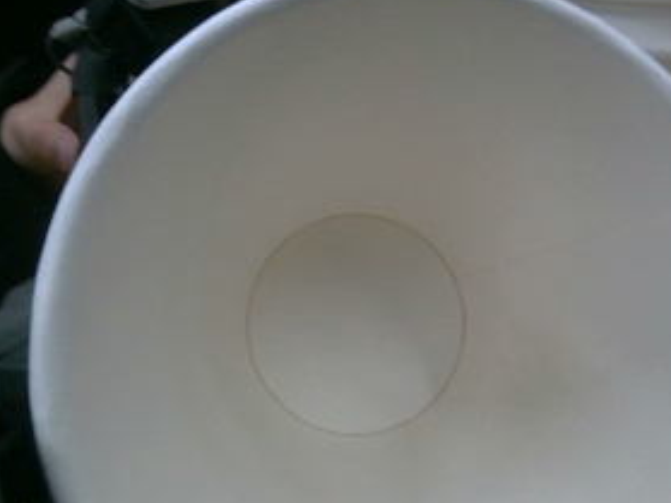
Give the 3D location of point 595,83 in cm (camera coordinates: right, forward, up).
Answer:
(3.4, 6.5, 2.2)

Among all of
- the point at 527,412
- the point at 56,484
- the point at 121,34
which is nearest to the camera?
the point at 56,484

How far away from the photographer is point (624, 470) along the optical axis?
0.07 m

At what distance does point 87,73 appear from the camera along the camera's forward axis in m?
0.23

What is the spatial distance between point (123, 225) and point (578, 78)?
0.06 meters

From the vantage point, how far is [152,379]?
0.07 meters

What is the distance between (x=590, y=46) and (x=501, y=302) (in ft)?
0.15

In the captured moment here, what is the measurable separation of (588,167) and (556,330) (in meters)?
0.03

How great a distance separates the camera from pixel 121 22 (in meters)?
0.21

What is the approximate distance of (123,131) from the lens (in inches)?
2.39

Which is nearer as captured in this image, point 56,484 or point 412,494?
point 56,484

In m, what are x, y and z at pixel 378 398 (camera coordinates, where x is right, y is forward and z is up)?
(0.008, 0.098, -0.027)

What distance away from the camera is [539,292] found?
3.41 inches

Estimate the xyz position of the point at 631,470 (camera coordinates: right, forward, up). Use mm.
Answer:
(41, 71, -31)

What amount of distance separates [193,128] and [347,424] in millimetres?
60

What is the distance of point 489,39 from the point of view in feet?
0.22

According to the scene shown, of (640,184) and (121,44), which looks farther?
(121,44)

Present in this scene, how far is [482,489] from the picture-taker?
0.08m

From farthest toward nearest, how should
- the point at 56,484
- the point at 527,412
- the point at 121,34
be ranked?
the point at 121,34, the point at 527,412, the point at 56,484

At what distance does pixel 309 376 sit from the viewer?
0.10 metres

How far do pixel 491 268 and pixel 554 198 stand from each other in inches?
0.76

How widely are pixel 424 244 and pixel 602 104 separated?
0.139 feet
